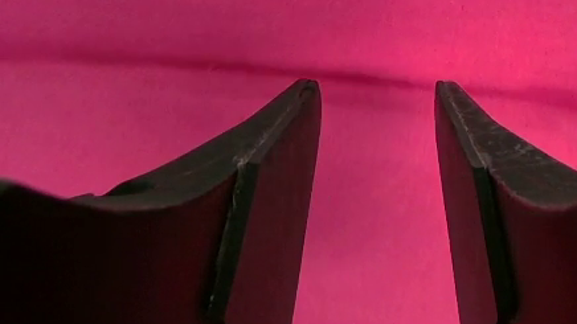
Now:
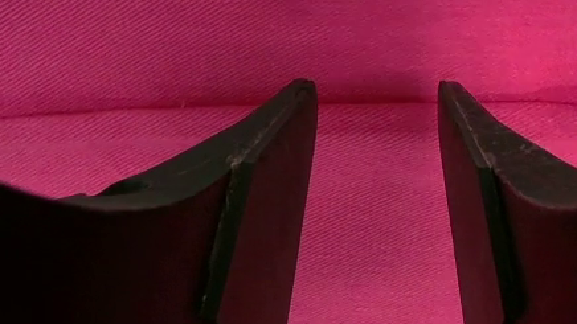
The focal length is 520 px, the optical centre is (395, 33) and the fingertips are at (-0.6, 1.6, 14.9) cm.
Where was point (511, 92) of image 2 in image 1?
[503, 88]
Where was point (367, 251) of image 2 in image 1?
[358, 223]
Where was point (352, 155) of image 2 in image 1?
[350, 130]
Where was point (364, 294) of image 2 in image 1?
[353, 265]
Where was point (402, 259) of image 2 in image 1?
[392, 232]
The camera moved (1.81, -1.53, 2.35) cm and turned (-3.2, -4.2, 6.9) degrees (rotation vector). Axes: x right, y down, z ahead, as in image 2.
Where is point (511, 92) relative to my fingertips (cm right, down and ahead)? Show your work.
In image 1: (503, 88)
Lens distortion: small
With the camera's turn undone = (503, 88) rotated by (3.2, 4.2, -6.9) degrees = (547, 44)
Shift in y = 44 − 92 = -48 px
Pixels from centre = 44 − 33 = 11 px
Depth = (focal length × move down − pixels from centre × move ahead) / shift = (520 × (-1.53) − 11 × 2.35) / (-48) = (-795.6 − 25.85) / (-48) = -821.45 / (-48) = 17.1 cm
Right of the camera = (x − centre x) × depth / focal length = (511 − 395) × 17.1 / 520 = 3.8 cm
Down from the camera = (y − centre y) × depth / focal length = (92 − 33) × 17.1 / 520 = 1.9 cm
Offset = (right, down, depth) − fingertips = (3.8, 1.9, 17.1) − (-0.6, 1.6, 14.9) = (4.4, 0.3, 2.2) cm
Would the fingertips close on that exact spot? no
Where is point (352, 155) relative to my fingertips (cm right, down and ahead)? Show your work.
In image 1: (350, 130)
Lens distortion: small
With the camera's turn undone = (350, 130) rotated by (3.2, 4.2, -6.9) degrees = (398, 102)
Shift in y = 102 − 155 = -53 px
Pixels from centre = 102 − 33 = 69 px
Depth = (focal length × move down − pixels from centre × move ahead) / shift = (520 × (-1.53) − 69 × 2.35) / (-53) = (-795.6 − 162.15) / (-53) = -957.75 / (-53) = 18.1 cm
Right of the camera = (x − centre x) × depth / focal length = (352 − 395) × 18.1 / 520 = -1.5 cm
Down from the camera = (y − centre y) × depth / focal length = (155 − 33) × 18.1 / 520 = 4.2 cm
Offset = (right, down, depth) − fingertips = (-1.5, 4.2, 18.1) − (-0.6, 1.6, 14.9) = (-0.9, 2.6, 3.2) cm
Would the fingertips close on that exact spot? no
